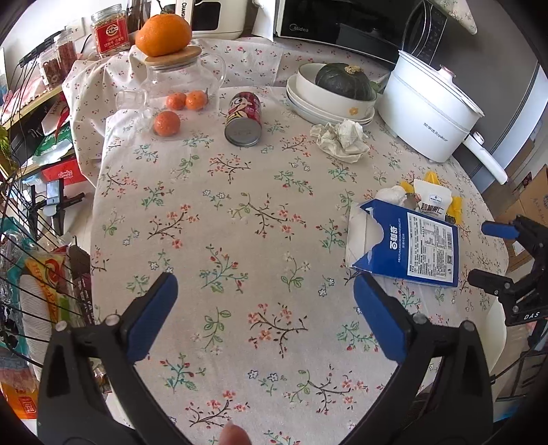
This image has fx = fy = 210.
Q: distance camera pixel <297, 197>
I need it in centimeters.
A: 25.2 centimeters.
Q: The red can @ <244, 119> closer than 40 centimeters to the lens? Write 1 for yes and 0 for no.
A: 1
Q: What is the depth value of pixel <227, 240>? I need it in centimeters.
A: I'd estimate 21.3 centimeters.
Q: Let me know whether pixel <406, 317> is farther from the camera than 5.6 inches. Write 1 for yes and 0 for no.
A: 0
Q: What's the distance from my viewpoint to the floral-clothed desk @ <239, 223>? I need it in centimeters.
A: Close to 22.5 centimeters.
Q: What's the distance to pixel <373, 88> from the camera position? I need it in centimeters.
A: It's 34.3 centimeters away.
